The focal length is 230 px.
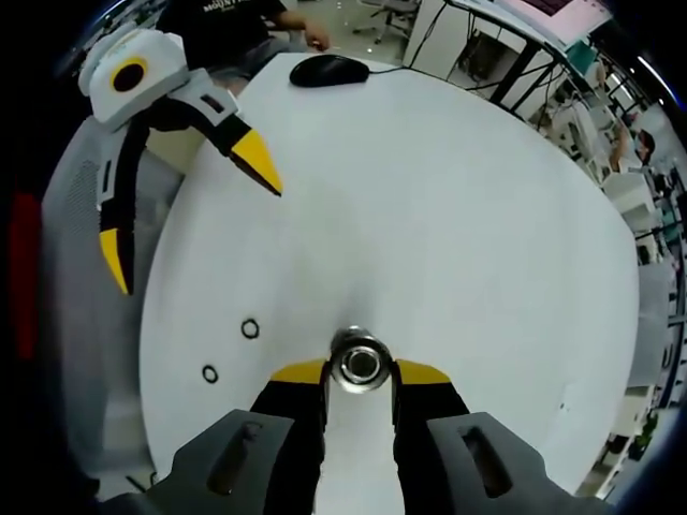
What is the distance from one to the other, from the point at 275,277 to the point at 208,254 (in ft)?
0.246

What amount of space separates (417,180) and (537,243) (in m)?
0.184

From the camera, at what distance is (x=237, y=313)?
183 mm

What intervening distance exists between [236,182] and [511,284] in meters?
0.318

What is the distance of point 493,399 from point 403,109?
36.8 centimetres

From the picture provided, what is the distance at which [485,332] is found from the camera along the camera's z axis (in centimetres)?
19.7

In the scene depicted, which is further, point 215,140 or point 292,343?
point 292,343

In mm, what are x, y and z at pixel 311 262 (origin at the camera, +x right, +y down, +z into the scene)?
(-35, 0, 197)

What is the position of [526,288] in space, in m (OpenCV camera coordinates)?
(0.207, 0.030, 0.210)

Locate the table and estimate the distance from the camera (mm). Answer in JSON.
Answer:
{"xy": [249, 329], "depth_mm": 181}

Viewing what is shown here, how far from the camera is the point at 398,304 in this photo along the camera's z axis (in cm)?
19.6

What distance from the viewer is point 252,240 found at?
19.7 cm

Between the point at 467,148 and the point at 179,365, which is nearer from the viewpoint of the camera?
the point at 179,365

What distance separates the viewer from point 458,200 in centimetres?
22.2

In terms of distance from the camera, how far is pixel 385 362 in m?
0.125

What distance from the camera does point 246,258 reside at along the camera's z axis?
0.634 ft

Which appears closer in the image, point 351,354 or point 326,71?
point 351,354

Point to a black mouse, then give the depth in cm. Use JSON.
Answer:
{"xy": [331, 70], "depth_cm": 22.2}

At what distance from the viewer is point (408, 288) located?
199mm
